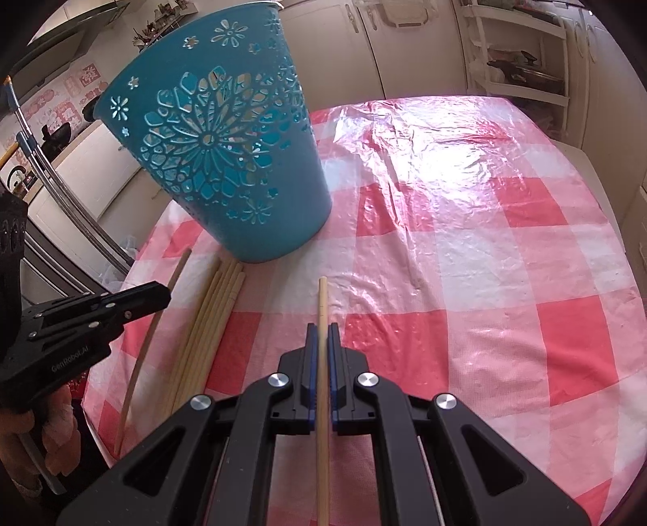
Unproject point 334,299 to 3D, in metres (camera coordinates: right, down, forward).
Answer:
(0.006, 0.017, 0.144)

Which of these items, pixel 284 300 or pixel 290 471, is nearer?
pixel 290 471

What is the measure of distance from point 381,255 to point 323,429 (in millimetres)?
105

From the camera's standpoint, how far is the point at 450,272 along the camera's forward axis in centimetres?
12.8

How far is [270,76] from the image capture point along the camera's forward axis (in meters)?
0.094

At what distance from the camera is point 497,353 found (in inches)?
3.69

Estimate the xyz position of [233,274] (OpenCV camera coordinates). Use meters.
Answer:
(-0.070, 0.003, 0.184)

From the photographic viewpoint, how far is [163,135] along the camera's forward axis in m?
0.089

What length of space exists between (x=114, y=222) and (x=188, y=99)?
1.171m

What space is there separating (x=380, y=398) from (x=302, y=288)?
0.097m

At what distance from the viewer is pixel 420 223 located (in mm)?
155

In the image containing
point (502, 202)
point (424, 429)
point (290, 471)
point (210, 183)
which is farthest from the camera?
point (502, 202)

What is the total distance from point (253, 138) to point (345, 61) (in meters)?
1.016

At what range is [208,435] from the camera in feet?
0.180

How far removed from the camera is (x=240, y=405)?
0.212 ft

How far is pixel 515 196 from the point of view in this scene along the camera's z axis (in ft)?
0.459

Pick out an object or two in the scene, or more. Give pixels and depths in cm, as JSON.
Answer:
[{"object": "checked tablecloth", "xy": [485, 243], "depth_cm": 13.0}]

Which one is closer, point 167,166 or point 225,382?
point 167,166
